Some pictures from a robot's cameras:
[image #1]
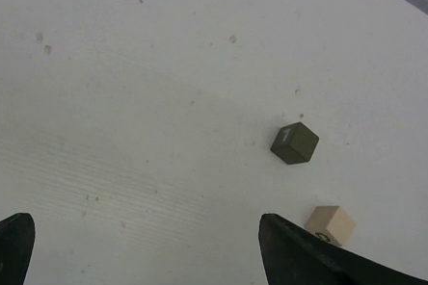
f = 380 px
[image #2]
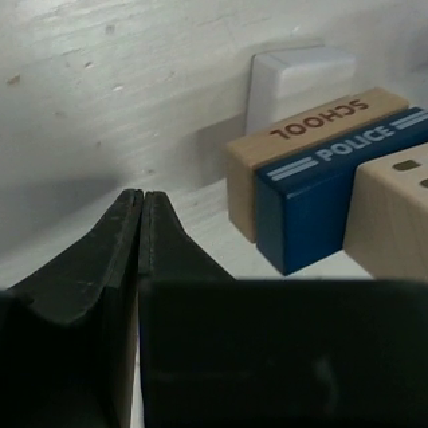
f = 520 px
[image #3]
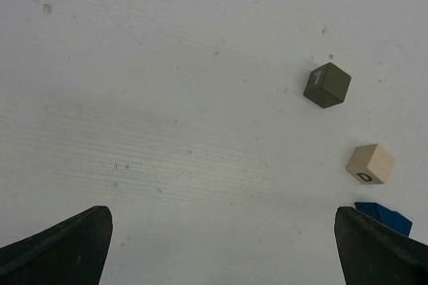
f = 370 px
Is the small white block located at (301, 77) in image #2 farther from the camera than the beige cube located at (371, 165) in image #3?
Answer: no
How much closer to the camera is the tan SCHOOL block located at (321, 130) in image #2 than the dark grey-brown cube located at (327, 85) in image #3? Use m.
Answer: 0.20 m
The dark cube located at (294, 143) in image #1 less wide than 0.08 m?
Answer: yes
